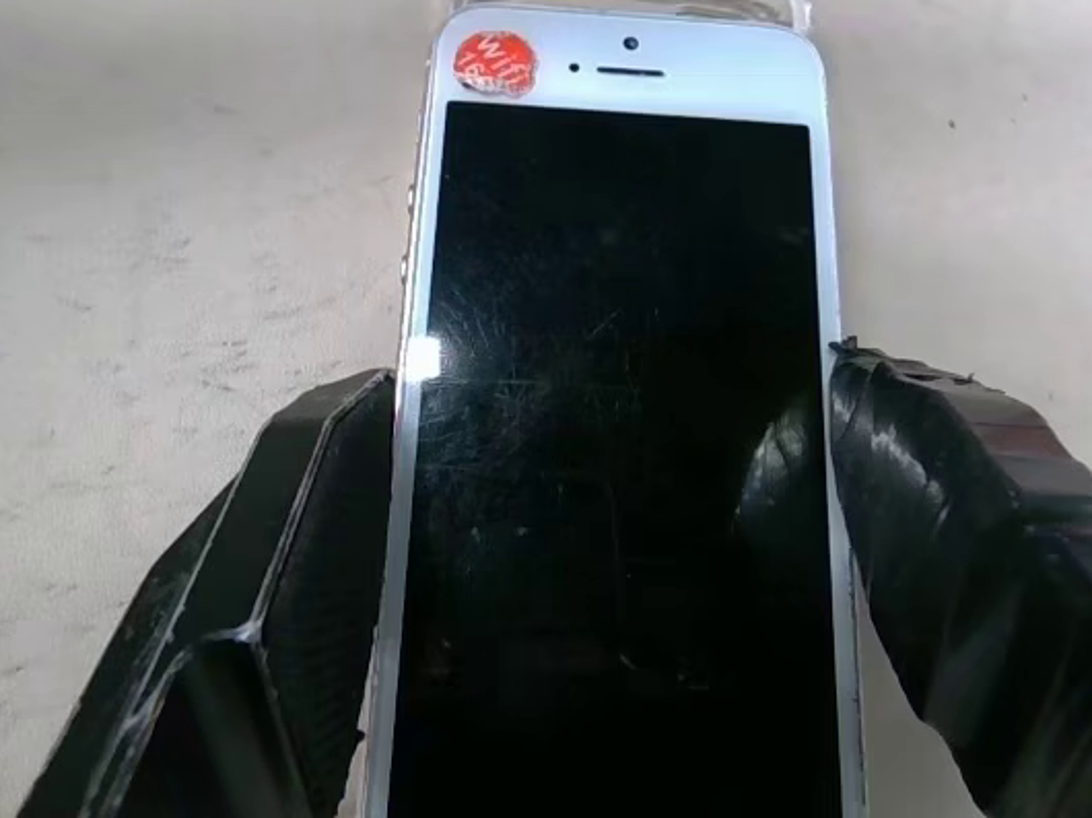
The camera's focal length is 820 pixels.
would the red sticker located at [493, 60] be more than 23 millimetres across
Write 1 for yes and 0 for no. 0
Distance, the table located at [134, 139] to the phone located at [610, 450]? around 79 millimetres
